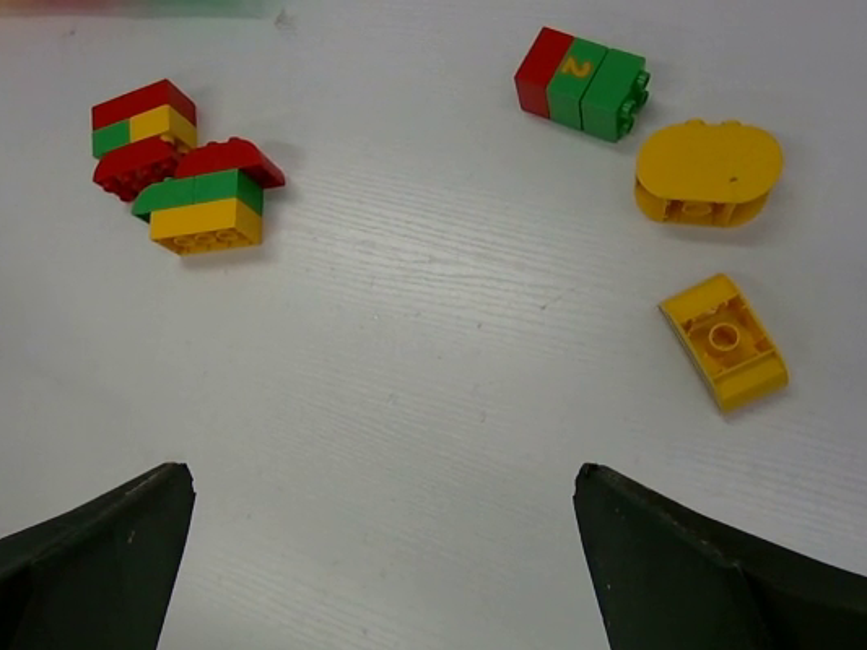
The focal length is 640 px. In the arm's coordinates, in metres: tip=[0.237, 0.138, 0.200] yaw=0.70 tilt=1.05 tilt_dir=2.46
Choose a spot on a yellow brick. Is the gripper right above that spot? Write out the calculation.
Yellow brick: pixel (163, 121)
Going straight down, the gripper lands at: (510, 487)
Gap right in the picture ≈ -0.208 m
Gap up in the picture ≈ 0.238 m
Picture right, in the arm's axes = (cos(yaw), sin(yaw)) = (cos(0.70), sin(0.70)) = (0.765, 0.644)
Picture up, in the arm's axes = (-sin(yaw), cos(yaw)) = (-0.644, 0.765)
Move = gap right * picture right + gap up * picture up = -0.208 * (0.765, 0.644) + 0.238 * (-0.644, 0.765) = (-0.312, 0.048) m
New position = tip + move = (0.237, 0.138) + (-0.312, 0.048) = (-0.075, 0.186) m
Length of the move = sqrt((-0.312)^2 + 0.048^2) = 0.316 m
Lined up (within 0.02 m)? 0.316 >= 0.02, so no
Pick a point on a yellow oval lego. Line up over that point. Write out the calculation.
Yellow oval lego: pixel (701, 174)
Going straight down, the gripper lands at: (510, 487)
Gap right in the picture ≈ 0.101 m
Gap up in the picture ≈ 0.144 m
Picture right, in the arm's axes = (cos(yaw), sin(yaw)) = (cos(0.70), sin(0.70)) = (0.765, 0.644)
Picture up, in the arm's axes = (-sin(yaw), cos(yaw)) = (-0.644, 0.765)
Move = gap right * picture right + gap up * picture up = 0.101 * (0.765, 0.644) + 0.144 * (-0.644, 0.765) = (-0.015, 0.175) m
New position = tip + move = (0.237, 0.138) + (-0.015, 0.175) = (0.222, 0.313) m
Length of the move = sqrt((-0.015)^2 + 0.175^2) = 0.176 m
Lined up before moving (within 0.02 m)? 0.176 >= 0.02, so no
